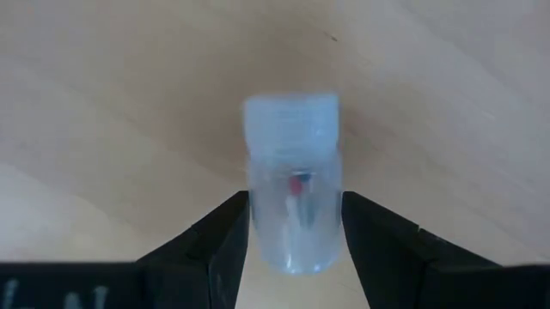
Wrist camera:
The up/down offset of the cap from the tool axis, in the end effector's frame, is 3.1 centimeters up.
Moving straight along its axis, the tool tip reaches the level of the cap after 0.9 centimeters.
Lining my fingers up with the cap takes a sideways move of 0.4 centimeters left.
